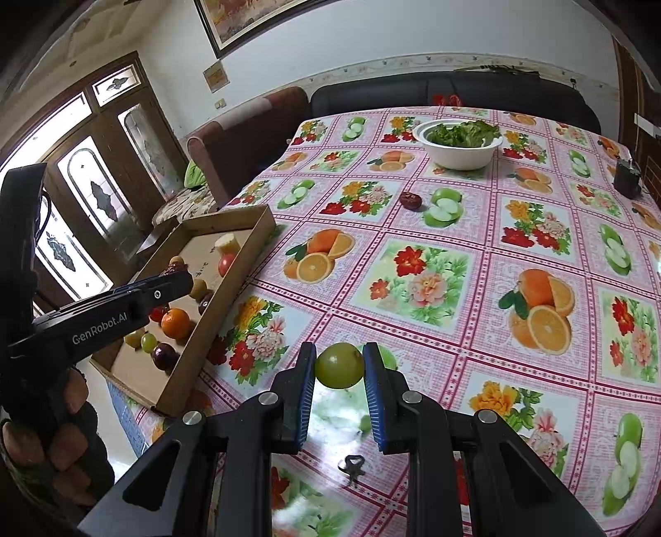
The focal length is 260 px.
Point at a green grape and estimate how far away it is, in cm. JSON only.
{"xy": [339, 366], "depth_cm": 10.5}
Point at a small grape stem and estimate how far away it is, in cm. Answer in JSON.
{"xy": [351, 465], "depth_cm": 13.9}
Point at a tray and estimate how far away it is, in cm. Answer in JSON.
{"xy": [244, 251], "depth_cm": 28.9}
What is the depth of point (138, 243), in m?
2.40
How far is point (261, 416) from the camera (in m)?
0.07
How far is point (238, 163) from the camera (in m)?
1.31
